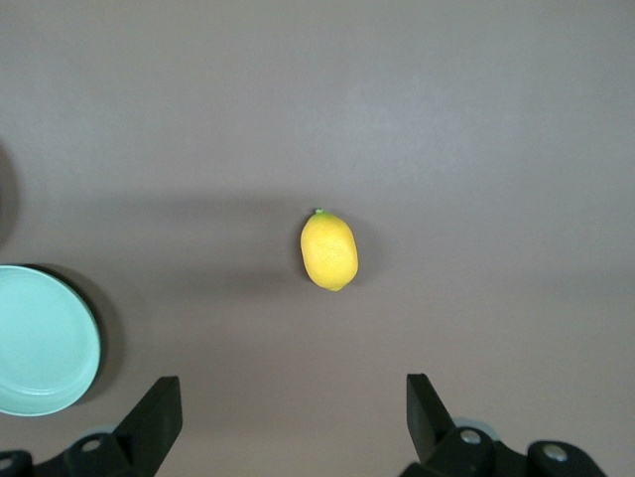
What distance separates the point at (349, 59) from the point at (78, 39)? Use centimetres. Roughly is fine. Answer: 31 cm
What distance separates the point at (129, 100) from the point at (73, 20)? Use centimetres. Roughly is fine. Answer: 10 cm
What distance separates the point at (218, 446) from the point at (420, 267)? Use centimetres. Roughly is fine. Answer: 37 cm
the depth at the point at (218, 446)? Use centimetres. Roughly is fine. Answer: 53 cm
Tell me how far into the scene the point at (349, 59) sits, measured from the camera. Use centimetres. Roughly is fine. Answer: 43 cm
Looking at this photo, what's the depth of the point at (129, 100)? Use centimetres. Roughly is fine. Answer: 44 cm
